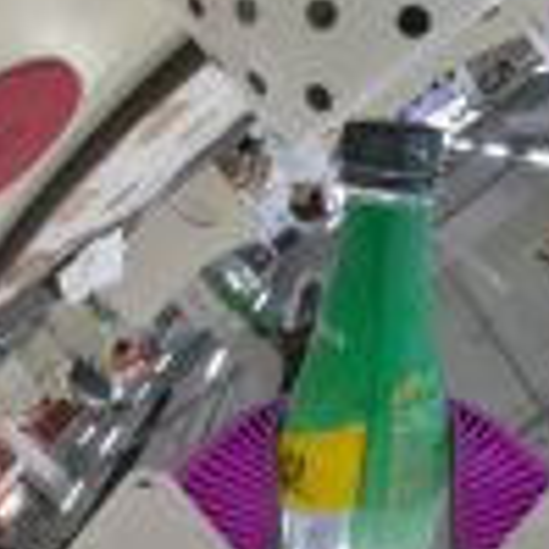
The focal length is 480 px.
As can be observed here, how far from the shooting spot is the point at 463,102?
6.92 metres

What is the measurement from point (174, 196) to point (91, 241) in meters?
0.26

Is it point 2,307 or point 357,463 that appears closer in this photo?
point 357,463

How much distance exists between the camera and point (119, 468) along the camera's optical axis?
7706mm

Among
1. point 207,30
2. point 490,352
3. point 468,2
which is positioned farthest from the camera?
point 490,352

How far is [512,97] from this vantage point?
6.66 meters

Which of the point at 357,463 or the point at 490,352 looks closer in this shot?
the point at 357,463

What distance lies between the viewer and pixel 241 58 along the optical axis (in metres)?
0.10

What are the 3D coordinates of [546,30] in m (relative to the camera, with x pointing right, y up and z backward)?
(3.711, 3.406, -5.377)

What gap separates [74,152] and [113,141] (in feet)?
0.09

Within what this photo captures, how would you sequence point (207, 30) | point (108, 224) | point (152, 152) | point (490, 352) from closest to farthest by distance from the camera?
point (207, 30), point (152, 152), point (108, 224), point (490, 352)

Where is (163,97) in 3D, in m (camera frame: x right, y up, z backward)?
(-0.058, 0.086, -0.226)

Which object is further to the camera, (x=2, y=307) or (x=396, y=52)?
(x=2, y=307)

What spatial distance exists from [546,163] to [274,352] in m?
4.63

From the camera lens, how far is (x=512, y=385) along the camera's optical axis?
150.46 inches

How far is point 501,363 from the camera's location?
415.0 centimetres

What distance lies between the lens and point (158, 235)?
2.399ft

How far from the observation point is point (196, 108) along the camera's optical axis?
32.1cm

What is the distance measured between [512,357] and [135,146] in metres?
4.48

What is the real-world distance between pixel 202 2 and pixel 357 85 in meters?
0.04

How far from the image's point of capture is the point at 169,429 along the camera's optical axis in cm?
804.9

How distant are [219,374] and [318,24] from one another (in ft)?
26.98

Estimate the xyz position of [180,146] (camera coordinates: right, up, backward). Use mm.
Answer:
(-81, 103, -388)
